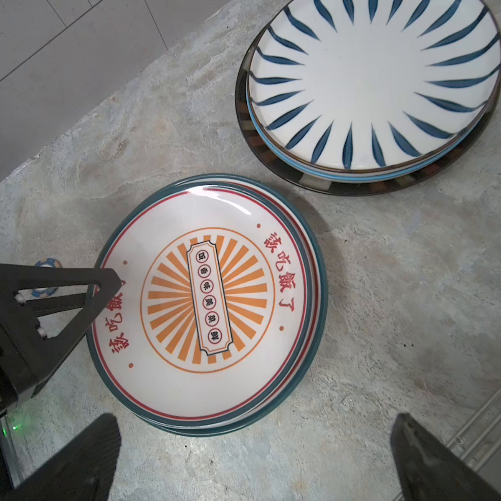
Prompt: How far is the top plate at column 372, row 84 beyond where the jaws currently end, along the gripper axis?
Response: 22.9 centimeters

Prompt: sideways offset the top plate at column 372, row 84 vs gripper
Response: right: 10.7 centimeters

